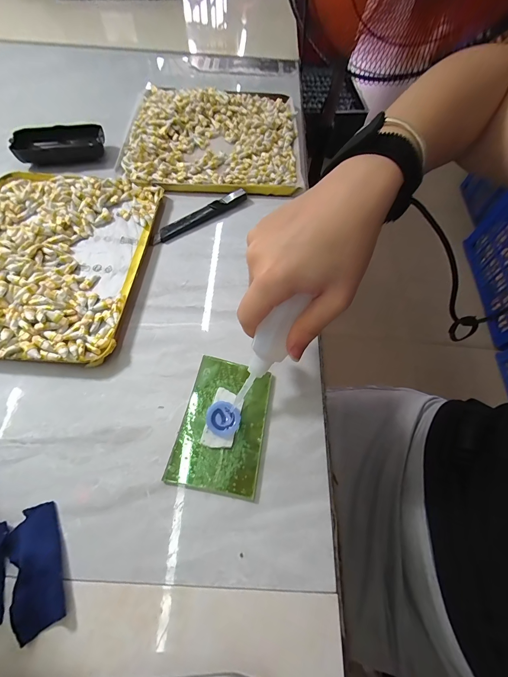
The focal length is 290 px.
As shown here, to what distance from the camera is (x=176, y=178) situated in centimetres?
36.9

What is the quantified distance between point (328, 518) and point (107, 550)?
15.7 cm

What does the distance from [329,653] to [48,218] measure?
1.485 feet

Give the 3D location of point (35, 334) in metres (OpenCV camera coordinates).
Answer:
(-0.193, -0.003, 0.251)

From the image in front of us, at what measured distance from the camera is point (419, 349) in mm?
1134

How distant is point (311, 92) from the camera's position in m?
1.48

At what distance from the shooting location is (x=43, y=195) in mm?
339

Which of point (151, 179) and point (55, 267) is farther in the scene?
point (151, 179)

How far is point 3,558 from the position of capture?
18.6 cm

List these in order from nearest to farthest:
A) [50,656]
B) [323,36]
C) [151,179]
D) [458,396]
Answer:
1. [50,656]
2. [151,179]
3. [323,36]
4. [458,396]

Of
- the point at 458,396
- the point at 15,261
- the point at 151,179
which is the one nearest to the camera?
the point at 15,261

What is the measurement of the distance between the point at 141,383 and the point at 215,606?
0.17 m

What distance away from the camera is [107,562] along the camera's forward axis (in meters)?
0.19

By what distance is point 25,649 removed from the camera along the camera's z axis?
166 millimetres

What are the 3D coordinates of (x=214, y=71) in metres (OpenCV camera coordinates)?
(-0.070, -0.473, 0.520)

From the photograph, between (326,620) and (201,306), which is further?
(201,306)

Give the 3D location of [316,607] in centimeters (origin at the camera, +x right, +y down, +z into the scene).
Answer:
(4.1, 17.6, 18.7)

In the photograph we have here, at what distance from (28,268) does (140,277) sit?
10.9cm

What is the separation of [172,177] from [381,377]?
106.8 centimetres

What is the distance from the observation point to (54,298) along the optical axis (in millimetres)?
270

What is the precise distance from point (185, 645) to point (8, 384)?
23.5 cm

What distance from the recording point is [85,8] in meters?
0.64

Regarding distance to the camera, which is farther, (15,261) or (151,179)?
(151,179)
